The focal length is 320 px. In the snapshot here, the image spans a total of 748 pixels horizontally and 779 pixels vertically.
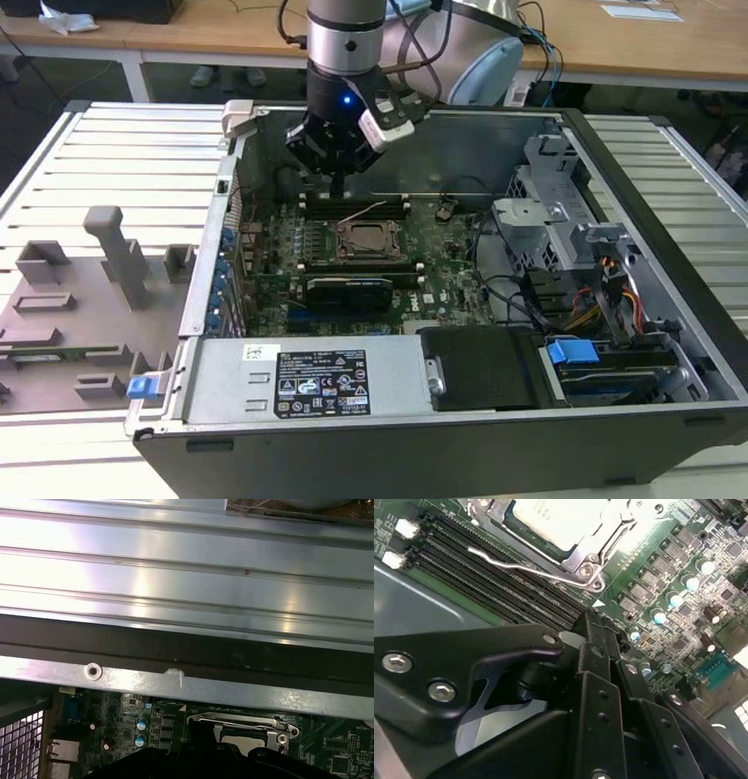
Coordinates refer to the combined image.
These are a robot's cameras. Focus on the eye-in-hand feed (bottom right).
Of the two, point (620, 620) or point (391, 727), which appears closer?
point (391, 727)

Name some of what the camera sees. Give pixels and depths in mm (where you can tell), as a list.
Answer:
- silver cpu cover [616, 516]: 175 mm
- thin wire locking lever [521, 568]

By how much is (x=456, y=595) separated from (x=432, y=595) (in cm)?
1.5

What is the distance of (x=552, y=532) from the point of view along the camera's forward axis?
0.585 ft

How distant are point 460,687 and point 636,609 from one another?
15.6cm

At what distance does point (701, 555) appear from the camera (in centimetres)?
19.0

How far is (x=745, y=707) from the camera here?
0.20 meters

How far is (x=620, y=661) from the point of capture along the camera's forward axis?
12.5cm

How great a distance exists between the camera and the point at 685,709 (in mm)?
111

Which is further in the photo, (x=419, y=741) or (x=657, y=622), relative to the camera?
(x=657, y=622)

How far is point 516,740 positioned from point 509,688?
0.117 feet

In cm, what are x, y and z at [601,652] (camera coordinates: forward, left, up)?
(12.1, -1.6, -0.5)

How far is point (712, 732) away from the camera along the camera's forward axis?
10.3cm

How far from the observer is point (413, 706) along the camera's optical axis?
0.07 metres

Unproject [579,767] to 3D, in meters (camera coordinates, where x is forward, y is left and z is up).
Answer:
(0.063, -0.004, -0.026)

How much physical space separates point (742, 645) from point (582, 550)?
11.5cm

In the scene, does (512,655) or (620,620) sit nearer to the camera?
(512,655)

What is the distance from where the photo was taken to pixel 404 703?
2.56 inches
